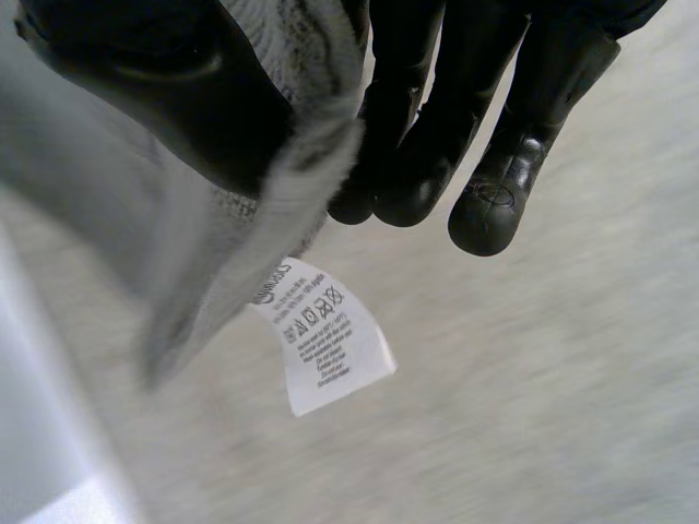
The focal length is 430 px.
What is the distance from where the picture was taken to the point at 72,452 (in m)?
0.488

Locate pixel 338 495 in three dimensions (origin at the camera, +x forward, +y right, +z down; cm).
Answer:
(53.9, -1.0, 29.8)

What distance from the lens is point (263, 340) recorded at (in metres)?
0.561

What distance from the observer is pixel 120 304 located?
1.860ft

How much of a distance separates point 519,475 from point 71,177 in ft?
2.333

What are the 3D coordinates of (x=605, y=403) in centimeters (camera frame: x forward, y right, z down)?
(54.9, 33.5, 18.7)

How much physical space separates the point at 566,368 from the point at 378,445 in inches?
10.34

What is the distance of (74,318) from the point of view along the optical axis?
565 millimetres

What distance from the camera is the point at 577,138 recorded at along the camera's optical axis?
585 mm

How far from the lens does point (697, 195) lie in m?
0.575

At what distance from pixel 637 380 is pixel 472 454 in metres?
0.235

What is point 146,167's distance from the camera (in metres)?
0.584

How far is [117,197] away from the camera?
0.581 meters

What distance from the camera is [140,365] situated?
55.8 centimetres

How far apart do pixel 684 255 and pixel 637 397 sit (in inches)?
7.83

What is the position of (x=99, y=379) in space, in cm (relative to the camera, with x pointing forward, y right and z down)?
(55.6, -32.0, 15.8)

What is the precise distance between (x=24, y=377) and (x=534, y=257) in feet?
2.083

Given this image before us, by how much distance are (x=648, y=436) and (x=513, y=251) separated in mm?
288
